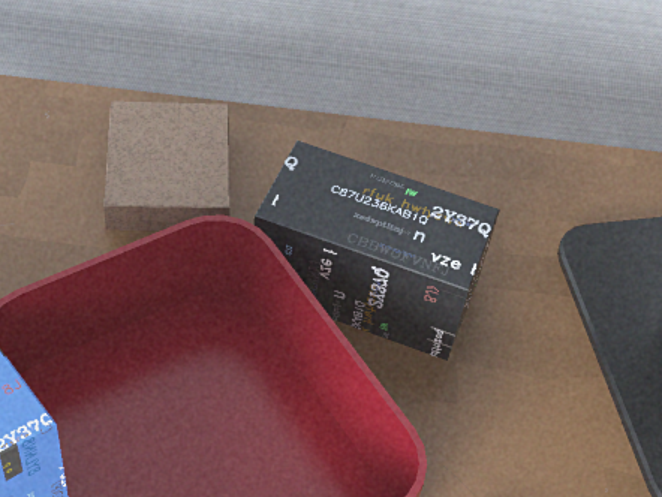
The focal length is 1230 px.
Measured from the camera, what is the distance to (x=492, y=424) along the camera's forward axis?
2.374ft

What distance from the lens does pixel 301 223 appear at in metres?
0.712

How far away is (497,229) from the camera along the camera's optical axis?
82.1 centimetres

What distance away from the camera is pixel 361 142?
859mm

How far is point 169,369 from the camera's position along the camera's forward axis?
2.375ft

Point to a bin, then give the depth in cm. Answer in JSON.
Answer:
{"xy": [211, 434], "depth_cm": 69.9}

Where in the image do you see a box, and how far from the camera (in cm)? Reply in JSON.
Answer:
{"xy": [165, 163], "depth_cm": 79.6}

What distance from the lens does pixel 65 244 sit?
2.554 feet

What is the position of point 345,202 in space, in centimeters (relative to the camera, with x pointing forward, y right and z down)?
(72.6, 0.8, -2.7)

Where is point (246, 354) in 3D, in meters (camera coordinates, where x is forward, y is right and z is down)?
(0.735, -0.051, 0.063)

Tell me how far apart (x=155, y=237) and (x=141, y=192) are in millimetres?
91

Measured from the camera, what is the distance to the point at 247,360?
28.85 inches

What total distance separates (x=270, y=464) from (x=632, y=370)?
23.1cm

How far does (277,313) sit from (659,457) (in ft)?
0.786

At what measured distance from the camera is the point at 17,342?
0.689m
